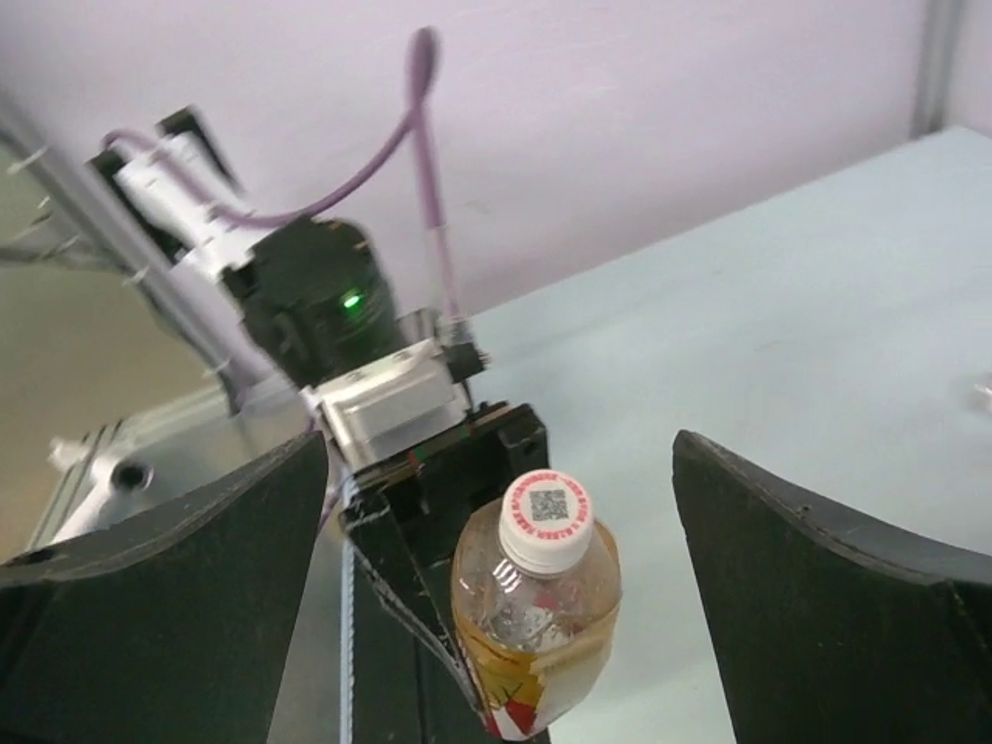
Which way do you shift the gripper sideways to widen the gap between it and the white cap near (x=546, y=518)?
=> Left
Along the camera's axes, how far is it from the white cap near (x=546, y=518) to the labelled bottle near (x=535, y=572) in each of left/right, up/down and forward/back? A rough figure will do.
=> Left: 0cm / down: 2cm / forward: 1cm
